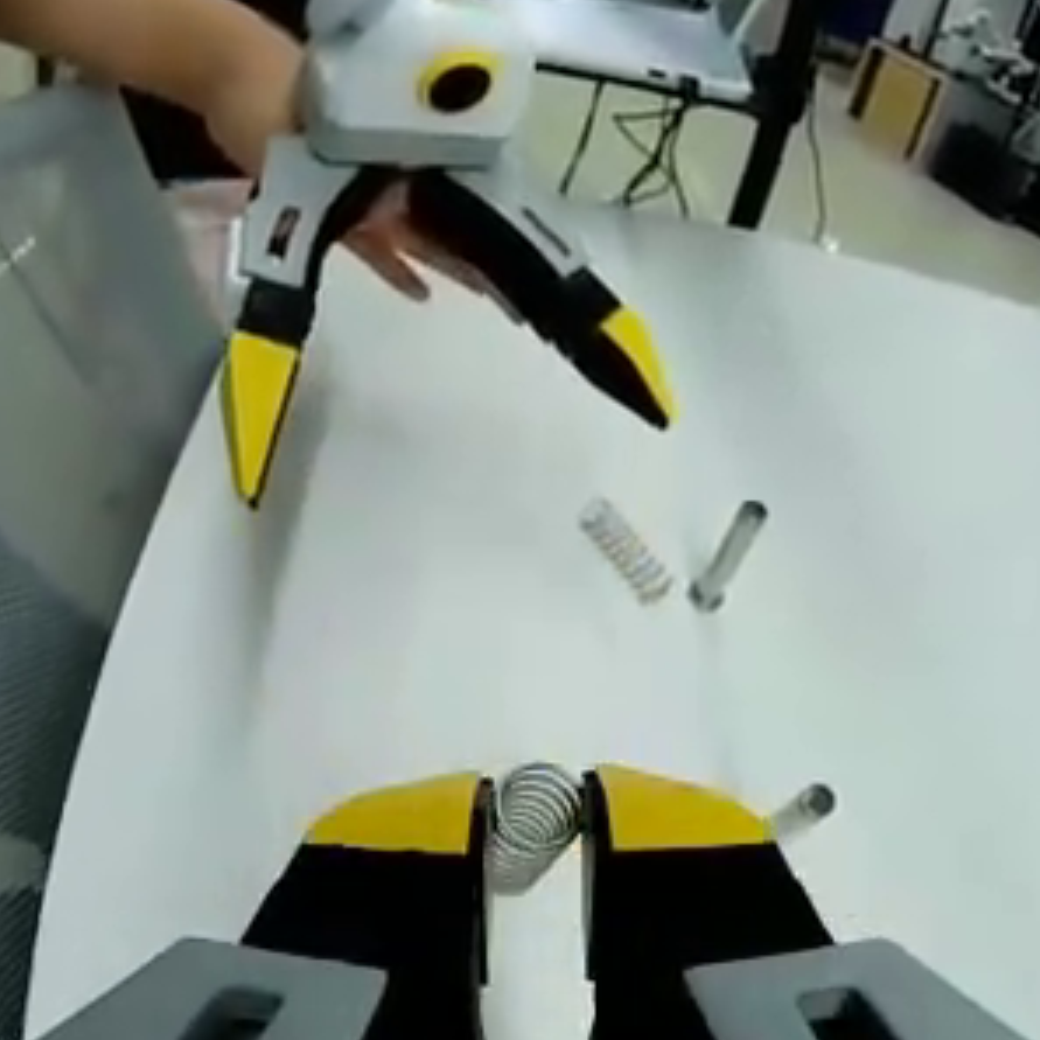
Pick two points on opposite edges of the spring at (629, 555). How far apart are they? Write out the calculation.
Actual size ~ 5.5 cm
Endpoints: (588, 506), (665, 597)
Size in the image = sqrt((665 - 588)**2 + (597 - 506)**2) = 119 px
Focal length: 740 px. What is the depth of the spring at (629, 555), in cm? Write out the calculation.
Depth = focal length * actual size / size in the image = 740 * 5.5 / 119 = 34.2 cm
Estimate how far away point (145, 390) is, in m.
0.330
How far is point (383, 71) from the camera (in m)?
0.209
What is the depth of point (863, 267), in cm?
65.3
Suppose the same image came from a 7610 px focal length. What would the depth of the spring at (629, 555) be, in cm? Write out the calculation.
Depth = focal length * actual size / size in the image = 7610 * 5.5 / 119 = 351.7 cm
